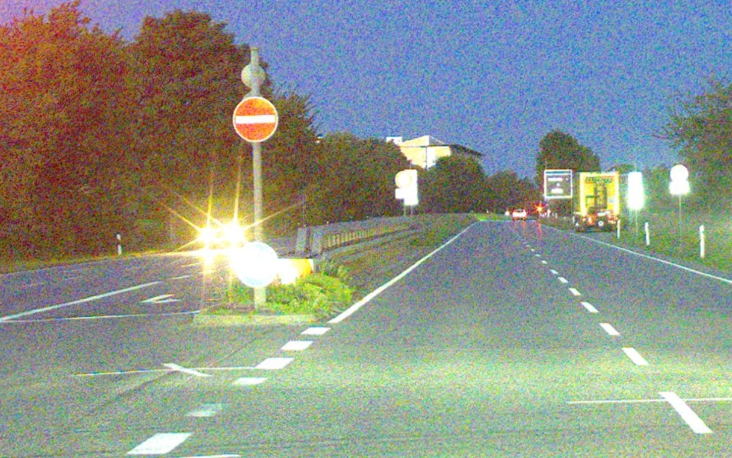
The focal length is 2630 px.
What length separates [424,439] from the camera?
17.4 meters

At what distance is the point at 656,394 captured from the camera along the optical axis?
69.9 ft

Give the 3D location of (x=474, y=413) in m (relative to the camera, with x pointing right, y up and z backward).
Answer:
(0.82, -1.37, -19.69)

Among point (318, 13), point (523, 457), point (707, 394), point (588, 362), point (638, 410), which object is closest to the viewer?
point (523, 457)

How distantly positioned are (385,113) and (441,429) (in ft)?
56.2

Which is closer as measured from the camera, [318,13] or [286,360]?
[286,360]

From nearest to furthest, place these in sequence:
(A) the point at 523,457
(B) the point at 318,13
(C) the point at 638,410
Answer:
1. (A) the point at 523,457
2. (C) the point at 638,410
3. (B) the point at 318,13

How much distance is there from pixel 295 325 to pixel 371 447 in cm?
1573

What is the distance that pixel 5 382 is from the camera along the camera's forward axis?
23.9m

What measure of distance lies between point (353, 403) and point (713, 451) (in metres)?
4.66

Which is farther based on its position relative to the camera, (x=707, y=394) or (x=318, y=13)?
(x=318, y=13)

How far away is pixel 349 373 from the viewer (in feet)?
80.1

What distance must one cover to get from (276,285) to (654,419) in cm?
1988

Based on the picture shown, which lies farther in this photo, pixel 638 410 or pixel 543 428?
pixel 638 410

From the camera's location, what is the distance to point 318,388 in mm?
22354

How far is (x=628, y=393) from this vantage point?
21688 millimetres

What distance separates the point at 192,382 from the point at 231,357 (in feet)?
11.6

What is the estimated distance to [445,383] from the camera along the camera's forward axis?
2300cm

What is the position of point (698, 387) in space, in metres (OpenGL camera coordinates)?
(2.87, -1.35, -22.54)

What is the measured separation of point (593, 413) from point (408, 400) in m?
1.91

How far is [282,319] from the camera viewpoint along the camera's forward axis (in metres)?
33.8

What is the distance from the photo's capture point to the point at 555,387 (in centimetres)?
2233

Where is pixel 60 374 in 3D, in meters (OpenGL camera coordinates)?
(-2.89, -1.37, -25.03)
